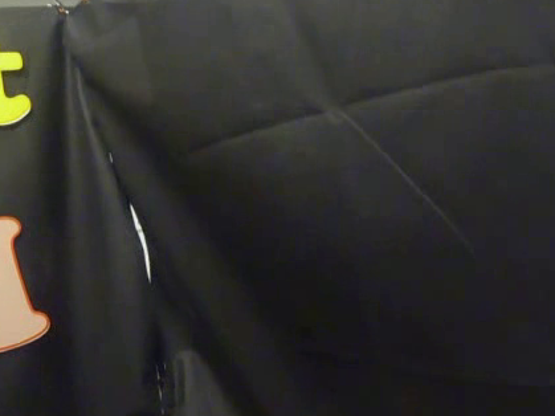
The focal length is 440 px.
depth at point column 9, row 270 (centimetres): 72.5
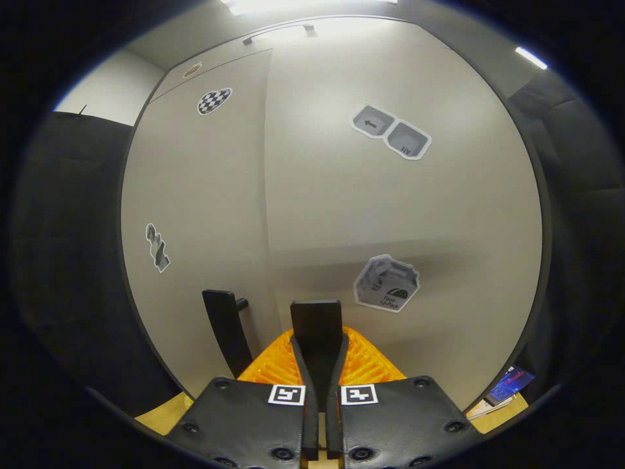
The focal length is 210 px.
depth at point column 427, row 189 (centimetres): 14.2
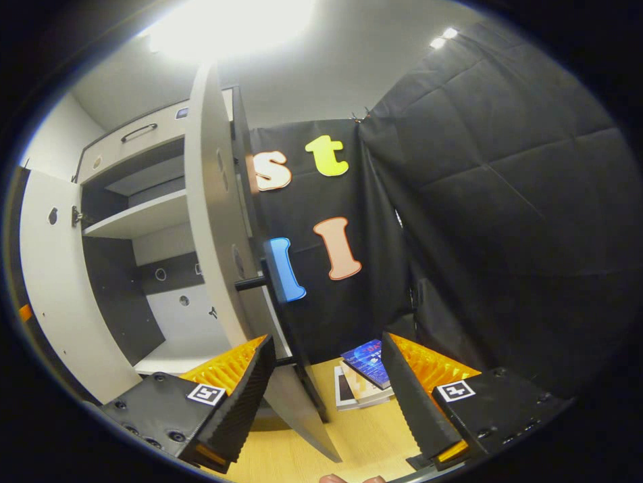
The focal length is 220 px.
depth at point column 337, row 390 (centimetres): 54.4
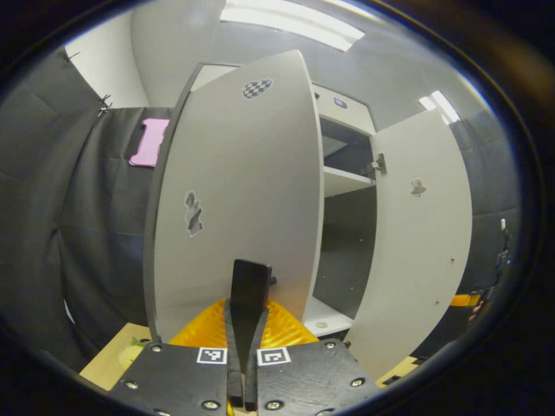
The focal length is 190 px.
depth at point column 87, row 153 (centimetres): 48.1
